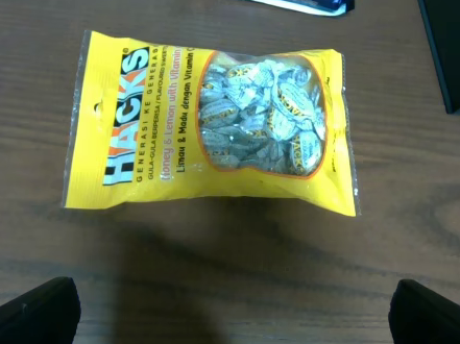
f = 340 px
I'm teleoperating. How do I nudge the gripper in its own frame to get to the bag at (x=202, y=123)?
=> 15 millimeters left; 16 millimeters up; 109 millimeters forward
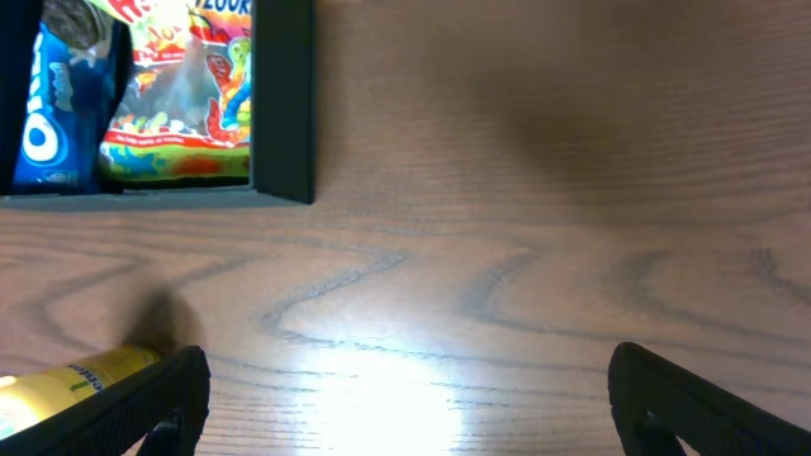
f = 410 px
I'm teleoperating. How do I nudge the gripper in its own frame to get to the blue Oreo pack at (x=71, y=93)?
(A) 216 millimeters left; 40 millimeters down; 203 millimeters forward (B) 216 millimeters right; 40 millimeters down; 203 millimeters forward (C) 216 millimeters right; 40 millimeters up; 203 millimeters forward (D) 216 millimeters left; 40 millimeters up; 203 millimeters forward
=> D
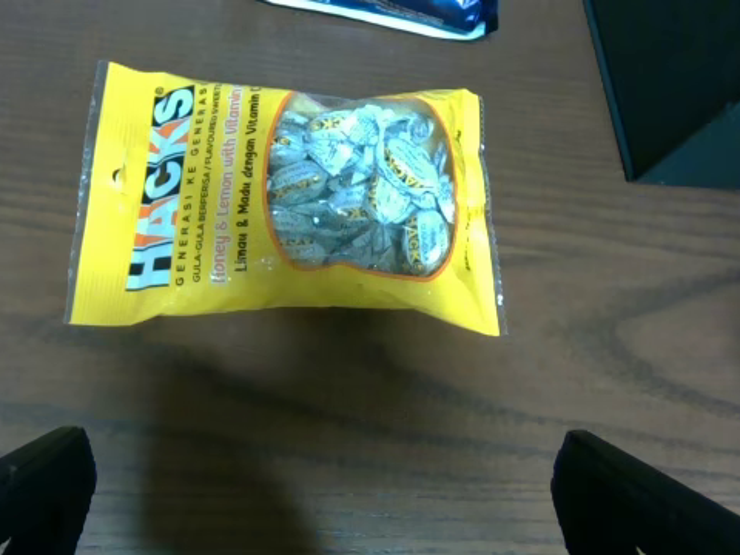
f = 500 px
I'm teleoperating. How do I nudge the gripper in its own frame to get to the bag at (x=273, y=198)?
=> 17 millimeters left; 17 millimeters up; 109 millimeters forward
